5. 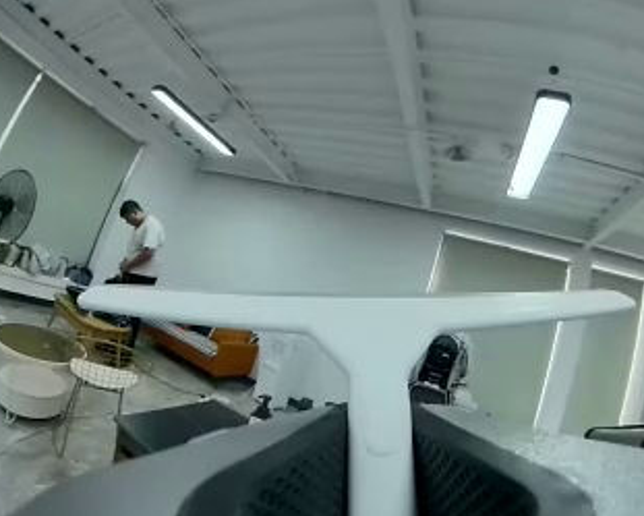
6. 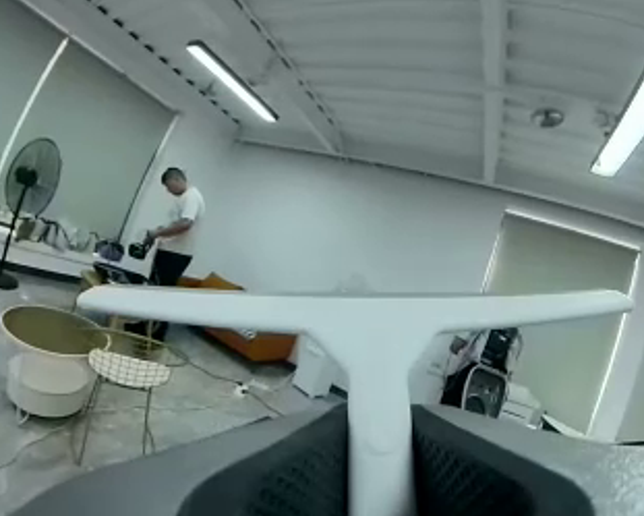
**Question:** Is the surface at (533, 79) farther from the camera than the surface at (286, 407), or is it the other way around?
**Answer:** the surface at (286, 407)

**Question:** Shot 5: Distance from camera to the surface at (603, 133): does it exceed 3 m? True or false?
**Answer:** false

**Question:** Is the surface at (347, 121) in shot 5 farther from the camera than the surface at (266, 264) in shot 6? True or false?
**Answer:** false

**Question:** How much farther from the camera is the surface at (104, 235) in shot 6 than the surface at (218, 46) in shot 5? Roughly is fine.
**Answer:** 1.5 m

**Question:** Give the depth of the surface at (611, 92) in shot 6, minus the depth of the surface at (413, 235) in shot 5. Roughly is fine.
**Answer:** -2.3 m

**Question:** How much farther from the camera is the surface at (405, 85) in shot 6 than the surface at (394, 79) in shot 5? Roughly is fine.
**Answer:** 0.3 m

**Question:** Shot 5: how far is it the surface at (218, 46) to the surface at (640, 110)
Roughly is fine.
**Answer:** 3.0 m

